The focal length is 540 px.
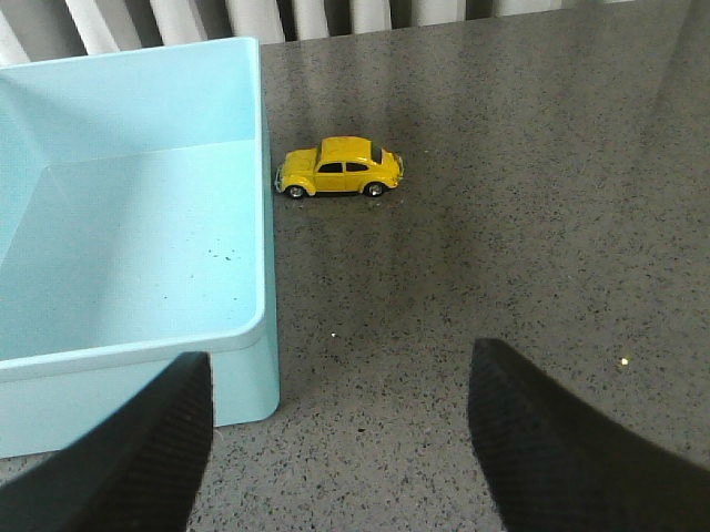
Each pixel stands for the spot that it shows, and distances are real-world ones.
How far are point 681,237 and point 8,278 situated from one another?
514 millimetres

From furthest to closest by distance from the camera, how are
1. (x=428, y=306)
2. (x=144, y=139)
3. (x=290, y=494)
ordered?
(x=144, y=139) > (x=428, y=306) > (x=290, y=494)

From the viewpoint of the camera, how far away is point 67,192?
0.497m

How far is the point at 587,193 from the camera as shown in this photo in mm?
449

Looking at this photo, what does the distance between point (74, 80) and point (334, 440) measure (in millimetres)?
380

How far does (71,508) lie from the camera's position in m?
0.065

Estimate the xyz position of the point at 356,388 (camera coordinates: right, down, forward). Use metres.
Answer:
(0.001, 0.092, 0.341)

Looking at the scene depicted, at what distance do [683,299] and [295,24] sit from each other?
0.537 m

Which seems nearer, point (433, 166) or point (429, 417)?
point (429, 417)

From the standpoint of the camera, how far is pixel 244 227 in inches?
17.67

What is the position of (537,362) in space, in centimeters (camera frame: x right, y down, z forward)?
(11.4, 7.7, 34.4)

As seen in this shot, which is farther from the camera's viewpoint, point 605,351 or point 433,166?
point 433,166

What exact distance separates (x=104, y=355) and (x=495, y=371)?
0.208 m

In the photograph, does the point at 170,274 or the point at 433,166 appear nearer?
the point at 170,274

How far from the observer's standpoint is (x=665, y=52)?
1.945 feet

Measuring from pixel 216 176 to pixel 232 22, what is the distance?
11.42 inches

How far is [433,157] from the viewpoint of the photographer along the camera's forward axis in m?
0.499

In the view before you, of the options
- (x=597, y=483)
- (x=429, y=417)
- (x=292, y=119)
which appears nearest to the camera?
(x=597, y=483)

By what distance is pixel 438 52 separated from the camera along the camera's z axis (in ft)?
2.075

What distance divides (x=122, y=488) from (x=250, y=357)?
0.658ft

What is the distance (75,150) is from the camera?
0.524 m

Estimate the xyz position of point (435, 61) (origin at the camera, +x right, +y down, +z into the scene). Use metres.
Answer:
(0.090, -0.204, 0.619)

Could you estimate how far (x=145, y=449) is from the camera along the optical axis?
8.0 cm
